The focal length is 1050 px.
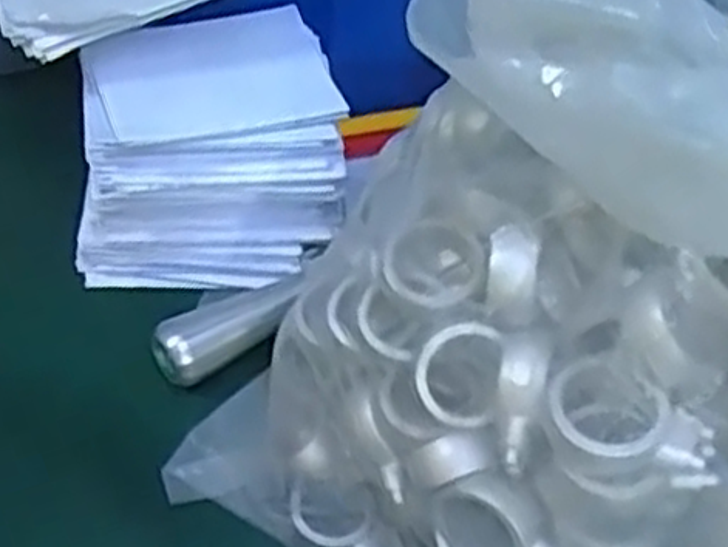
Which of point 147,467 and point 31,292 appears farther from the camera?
point 31,292

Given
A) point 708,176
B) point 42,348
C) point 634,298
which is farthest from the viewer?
point 42,348

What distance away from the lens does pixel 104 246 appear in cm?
36.0

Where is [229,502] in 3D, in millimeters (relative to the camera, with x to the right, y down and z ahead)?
(-42, 71, 322)

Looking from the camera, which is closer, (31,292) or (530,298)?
(530,298)

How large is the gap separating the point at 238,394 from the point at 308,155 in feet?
0.264

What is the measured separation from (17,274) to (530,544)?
0.728 ft

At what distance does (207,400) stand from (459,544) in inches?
4.21

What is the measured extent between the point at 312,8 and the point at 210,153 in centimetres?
7.3

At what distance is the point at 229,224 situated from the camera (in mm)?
355

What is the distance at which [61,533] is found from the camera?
33.2 centimetres

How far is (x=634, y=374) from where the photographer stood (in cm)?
24.2

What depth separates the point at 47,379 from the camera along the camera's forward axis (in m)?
0.362

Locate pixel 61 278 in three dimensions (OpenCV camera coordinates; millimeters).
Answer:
(-113, 2, 382)

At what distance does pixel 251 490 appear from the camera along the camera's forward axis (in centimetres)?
32.0

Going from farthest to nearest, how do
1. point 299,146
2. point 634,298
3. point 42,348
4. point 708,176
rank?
point 42,348, point 299,146, point 634,298, point 708,176

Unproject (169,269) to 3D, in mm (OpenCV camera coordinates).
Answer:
(-70, -1, 371)

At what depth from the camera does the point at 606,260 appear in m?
0.245

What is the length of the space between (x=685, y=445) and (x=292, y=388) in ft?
0.415

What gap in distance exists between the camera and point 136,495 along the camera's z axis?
0.335 metres

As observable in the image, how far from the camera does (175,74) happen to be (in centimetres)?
34.0

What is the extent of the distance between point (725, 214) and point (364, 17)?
23.1cm

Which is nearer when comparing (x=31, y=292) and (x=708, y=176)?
(x=708, y=176)
